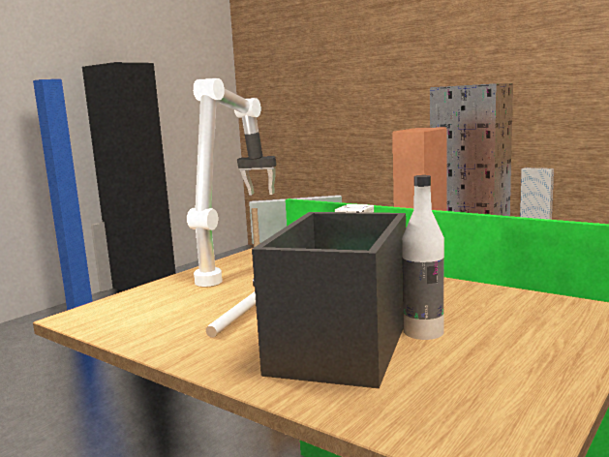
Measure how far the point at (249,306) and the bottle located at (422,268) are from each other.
0.41 m
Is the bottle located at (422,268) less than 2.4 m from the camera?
yep
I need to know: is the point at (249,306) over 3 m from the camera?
nope
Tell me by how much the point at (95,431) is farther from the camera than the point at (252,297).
1.10 m
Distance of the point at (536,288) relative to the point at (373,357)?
0.77 m
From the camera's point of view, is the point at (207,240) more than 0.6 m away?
yep
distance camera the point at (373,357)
0.90 m
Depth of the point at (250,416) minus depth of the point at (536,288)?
-0.60 m
